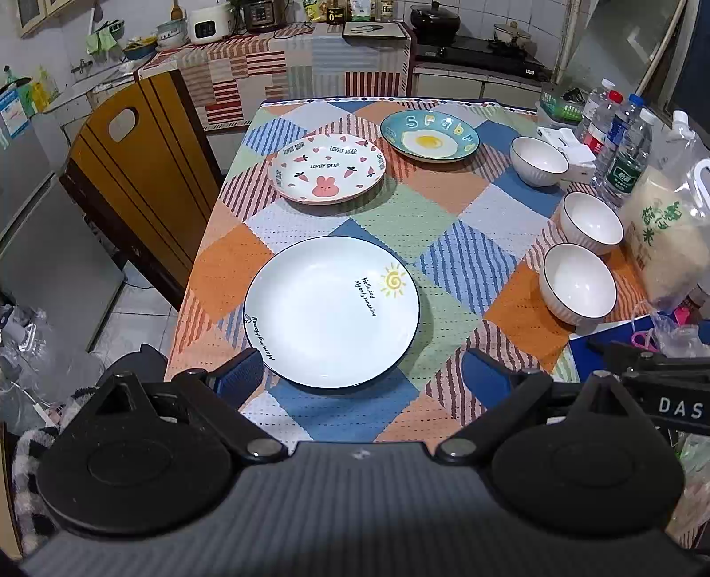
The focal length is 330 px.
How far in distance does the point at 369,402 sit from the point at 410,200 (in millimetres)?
329

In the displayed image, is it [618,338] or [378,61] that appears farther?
[378,61]

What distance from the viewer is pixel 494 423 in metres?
0.068

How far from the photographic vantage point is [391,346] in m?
0.361

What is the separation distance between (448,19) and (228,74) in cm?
112.9

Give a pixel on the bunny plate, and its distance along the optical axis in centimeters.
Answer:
[329, 167], 57.0 centimeters

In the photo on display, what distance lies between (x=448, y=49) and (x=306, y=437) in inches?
65.78

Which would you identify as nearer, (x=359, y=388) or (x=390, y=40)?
(x=359, y=388)

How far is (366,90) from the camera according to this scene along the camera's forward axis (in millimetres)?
1418

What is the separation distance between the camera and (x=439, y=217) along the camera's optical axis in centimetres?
50.8

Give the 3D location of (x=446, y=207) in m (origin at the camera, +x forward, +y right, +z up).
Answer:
(0.522, 0.142, 0.109)

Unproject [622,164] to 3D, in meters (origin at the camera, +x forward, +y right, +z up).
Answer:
(0.446, 0.490, 0.202)

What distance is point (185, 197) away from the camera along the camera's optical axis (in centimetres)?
71.2

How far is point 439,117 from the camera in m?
0.664

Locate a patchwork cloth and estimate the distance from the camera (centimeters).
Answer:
(391, 209), 51.9 centimeters

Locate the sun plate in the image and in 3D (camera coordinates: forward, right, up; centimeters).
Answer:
[331, 311], at (39.9, -3.5, -4.6)

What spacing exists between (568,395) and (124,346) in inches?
61.75

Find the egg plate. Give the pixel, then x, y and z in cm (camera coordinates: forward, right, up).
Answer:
(429, 136), at (64.4, 14.7, 28.9)

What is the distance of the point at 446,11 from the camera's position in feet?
4.243

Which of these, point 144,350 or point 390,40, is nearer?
point 144,350

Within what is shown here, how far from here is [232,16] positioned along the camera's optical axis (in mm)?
1234
